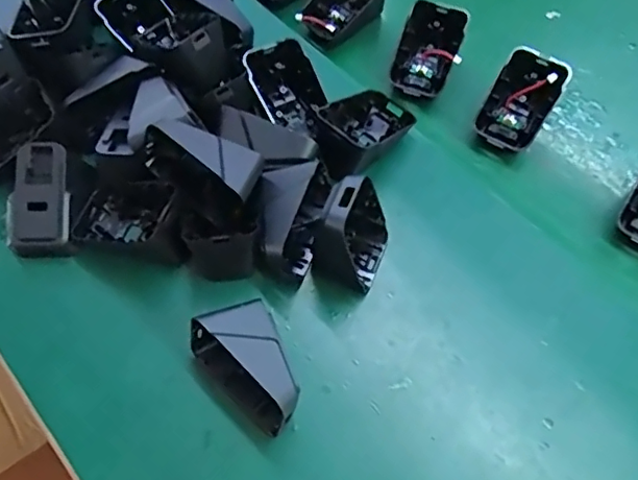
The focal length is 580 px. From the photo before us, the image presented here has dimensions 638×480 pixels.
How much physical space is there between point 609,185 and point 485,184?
0.276ft

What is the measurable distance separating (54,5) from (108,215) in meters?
0.178

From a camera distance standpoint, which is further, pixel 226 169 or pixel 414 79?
pixel 414 79

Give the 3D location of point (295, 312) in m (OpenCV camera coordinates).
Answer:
(-0.014, 0.043, 0.342)

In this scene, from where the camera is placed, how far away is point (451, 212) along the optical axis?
1.259ft

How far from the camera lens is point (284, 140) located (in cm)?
35.7

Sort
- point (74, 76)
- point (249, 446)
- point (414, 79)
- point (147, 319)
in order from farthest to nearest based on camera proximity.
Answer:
point (414, 79), point (74, 76), point (147, 319), point (249, 446)

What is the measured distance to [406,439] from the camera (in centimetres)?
30.7

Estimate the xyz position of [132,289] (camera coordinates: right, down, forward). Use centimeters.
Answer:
(-11.1, 3.0, 34.7)

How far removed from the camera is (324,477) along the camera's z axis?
0.300 meters

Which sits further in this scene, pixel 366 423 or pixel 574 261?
pixel 574 261

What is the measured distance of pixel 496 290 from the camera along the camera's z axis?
350 millimetres

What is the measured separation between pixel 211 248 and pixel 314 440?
0.118m

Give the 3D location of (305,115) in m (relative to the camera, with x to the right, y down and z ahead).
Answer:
(-0.009, -0.088, 0.411)

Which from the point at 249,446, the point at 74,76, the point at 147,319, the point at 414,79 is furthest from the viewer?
the point at 414,79

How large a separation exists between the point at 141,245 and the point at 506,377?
0.712 feet

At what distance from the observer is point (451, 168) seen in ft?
1.335

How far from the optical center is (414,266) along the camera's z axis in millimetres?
355

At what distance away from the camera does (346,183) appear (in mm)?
307

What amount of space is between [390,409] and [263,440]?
0.070 m

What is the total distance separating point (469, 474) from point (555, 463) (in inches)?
1.80

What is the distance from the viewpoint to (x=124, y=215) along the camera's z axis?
0.370 m

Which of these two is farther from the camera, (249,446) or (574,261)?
(574,261)
